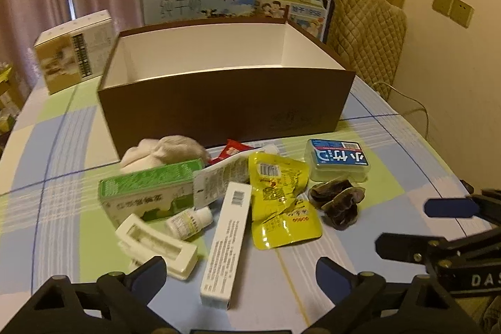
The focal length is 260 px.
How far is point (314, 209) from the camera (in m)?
0.30
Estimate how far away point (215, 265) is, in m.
0.22
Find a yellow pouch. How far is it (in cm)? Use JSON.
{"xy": [284, 218], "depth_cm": 28.2}
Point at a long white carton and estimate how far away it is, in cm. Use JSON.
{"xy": [220, 271], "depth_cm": 21.6}
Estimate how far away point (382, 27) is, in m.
0.70
